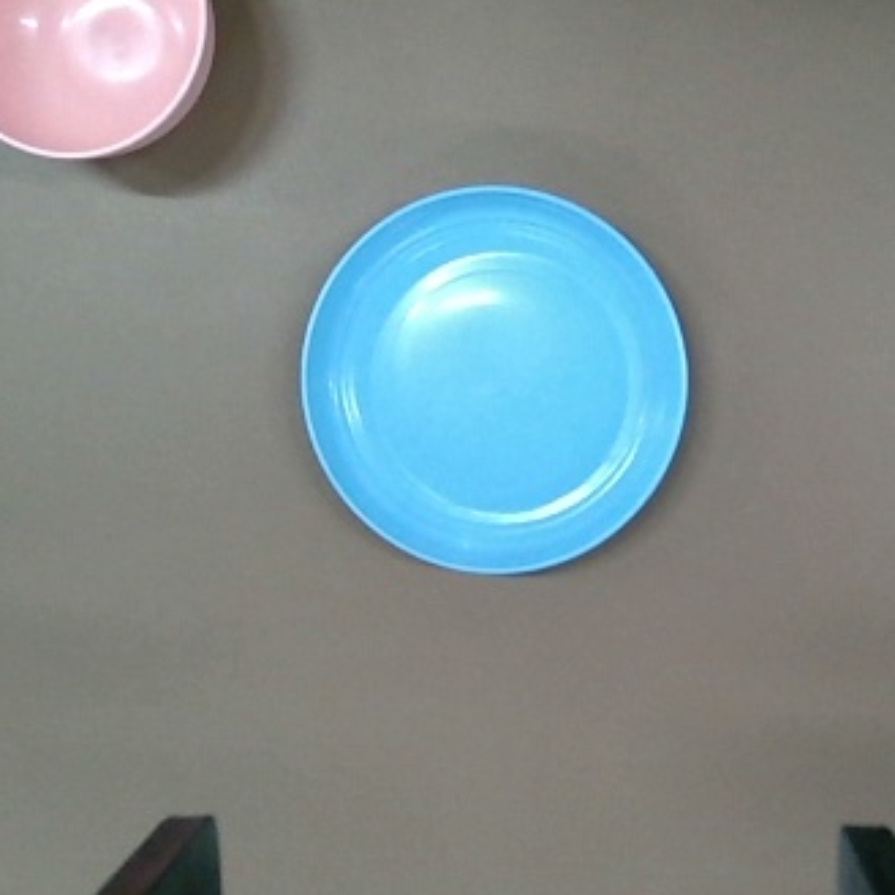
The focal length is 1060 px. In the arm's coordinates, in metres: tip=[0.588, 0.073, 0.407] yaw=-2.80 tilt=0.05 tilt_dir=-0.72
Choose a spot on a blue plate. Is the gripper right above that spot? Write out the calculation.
Blue plate: at (496, 352)
Going straight down, the gripper lands at: (598, 525)
Error right in the image ≈ -0.054 m
Error up in the image ≈ 0.091 m
Image right, in the arm's axes = (cos(yaw), sin(yaw)) = (cos(-2.80), sin(-2.80)) = (-0.942, -0.335)
Image up, in the arm's axes = (-sin(yaw), cos(yaw)) = (0.335, -0.942)
Move = error right × image right + error up × image up = -0.054 × (-0.942, -0.335) + 0.091 × (0.335, -0.942) = (0.081, -0.068) m
New position = tip + move = (0.588, 0.073) + (0.081, -0.068) = (0.669, 0.005) m
Length of the move = √(0.081² + (-0.068)²) = 0.106 m
Lined up (within 0.02 m)? 0.106 ≥ 0.02, so no
